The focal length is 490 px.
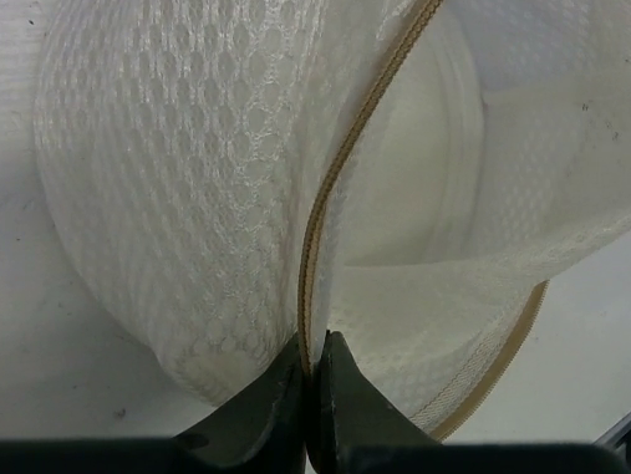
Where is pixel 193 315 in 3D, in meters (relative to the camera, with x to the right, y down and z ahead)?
(-0.033, 0.022, 0.136)

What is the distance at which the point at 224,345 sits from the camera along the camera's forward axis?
0.137 metres

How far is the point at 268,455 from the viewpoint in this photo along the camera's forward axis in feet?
0.197

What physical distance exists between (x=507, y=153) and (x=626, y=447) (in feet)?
0.965

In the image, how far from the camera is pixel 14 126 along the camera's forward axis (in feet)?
0.424

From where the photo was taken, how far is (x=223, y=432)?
2.94 inches

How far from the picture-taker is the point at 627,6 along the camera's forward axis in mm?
141

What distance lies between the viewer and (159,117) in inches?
5.07

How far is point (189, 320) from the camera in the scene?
136 mm

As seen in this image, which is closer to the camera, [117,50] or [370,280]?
[117,50]

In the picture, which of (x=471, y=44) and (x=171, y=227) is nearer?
(x=171, y=227)

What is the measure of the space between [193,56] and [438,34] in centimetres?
9.6

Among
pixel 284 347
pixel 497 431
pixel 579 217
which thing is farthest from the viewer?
pixel 497 431

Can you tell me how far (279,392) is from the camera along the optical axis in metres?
0.094

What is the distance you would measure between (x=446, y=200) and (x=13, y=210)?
0.470 ft

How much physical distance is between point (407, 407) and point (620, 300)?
0.213 metres

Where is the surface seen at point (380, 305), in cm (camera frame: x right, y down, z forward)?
(2.4, 2.5, 17.4)

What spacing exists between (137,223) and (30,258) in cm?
3.1

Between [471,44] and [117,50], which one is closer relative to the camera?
[117,50]

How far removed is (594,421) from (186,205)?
12.71 inches

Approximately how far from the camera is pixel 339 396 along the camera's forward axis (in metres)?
0.091

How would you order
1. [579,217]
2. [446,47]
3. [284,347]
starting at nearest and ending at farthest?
[284,347] < [579,217] < [446,47]

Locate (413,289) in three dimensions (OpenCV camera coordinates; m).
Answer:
(0.036, 0.019, 0.174)
